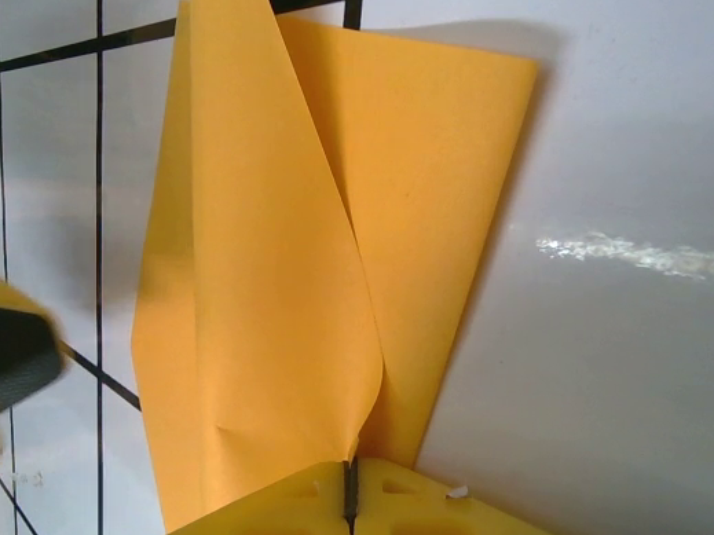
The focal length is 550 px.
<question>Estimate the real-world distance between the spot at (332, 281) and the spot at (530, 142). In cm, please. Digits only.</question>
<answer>3.7</answer>
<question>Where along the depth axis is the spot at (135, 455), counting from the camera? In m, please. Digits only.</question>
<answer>0.157</answer>
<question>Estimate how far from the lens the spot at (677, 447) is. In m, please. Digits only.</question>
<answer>0.062</answer>
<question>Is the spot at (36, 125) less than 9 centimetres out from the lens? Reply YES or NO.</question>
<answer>NO</answer>
